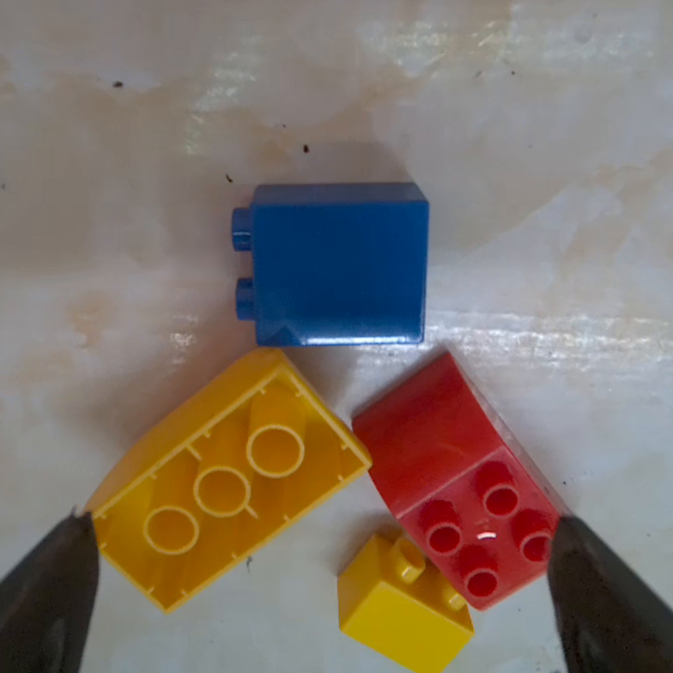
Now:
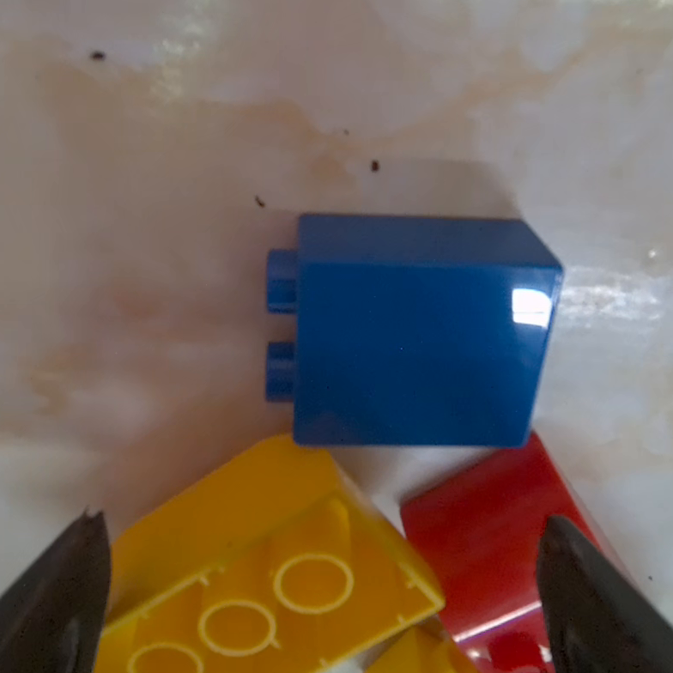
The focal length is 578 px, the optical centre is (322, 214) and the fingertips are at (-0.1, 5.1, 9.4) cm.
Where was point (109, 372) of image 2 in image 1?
[129, 313]
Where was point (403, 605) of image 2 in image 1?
[342, 467]
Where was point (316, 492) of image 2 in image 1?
[272, 372]
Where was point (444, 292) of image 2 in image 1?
[354, 226]
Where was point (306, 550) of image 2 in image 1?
[268, 421]
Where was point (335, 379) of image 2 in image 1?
[283, 296]
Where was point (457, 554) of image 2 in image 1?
[398, 453]
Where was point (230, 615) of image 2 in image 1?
[216, 480]
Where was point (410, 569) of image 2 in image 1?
[344, 435]
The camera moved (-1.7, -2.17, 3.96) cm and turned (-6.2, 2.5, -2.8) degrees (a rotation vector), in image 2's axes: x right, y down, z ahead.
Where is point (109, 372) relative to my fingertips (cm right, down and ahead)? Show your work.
Same point in image 1: (129, 313)
Lens distortion: small
With the camera's turn undone = (129, 313) rotated by (6.2, -2.5, 2.8) degrees = (100, 240)
Shift in y = 240 - 372 = -132 px
Pixels from centre = 240 - 214 = 26 px
Depth = (focal length · move down - pixels from centre · move ahead) / shift = (578 · (-2.17) - 26 · 3.96) / (-132) = (-1254.26 - 102.96) / (-132) = -1357.22 / (-132) = 10.3 cm
Right of the camera ≈ -3.8 cm
Down from the camera ≈ 2.6 cm
From the fingertips = (right, down, depth) - fingertips = (-3.8, 2.6, 10.3) - (-0.1, 5.1, 9.4) = (-3.7, -2.5, 0.9) cm
Would the fingertips close on that exact spot? no
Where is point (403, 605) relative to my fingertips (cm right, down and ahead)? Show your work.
Same point in image 1: (342, 467)
Lens distortion: small
With the camera's turn undone = (342, 467) rotated by (6.2, -2.5, 2.8) degrees = (306, 396)
Shift in y = 396 - 605 = -209 px
Pixels from centre = 396 - 214 = 182 px
Depth = (focal length · move down - pixels from centre · move ahead) / shift = (578 · (-2.17) - 182 · 3.96) / (-209) = (-1254.26 - 720.72) / (-209) = -1974.98 / (-209) = 9.4 cm
Right of the camera ≈ 1.3 cm
Down from the camera ≈ 6.0 cm
From the fingertips = (right, down, depth) - fingertips = (1.3, 6.0, 9.4) - (-0.1, 5.1, 9.4) = (1.4, 0.9, 0.0) cm
Would the fingertips close on that exact spot? yes
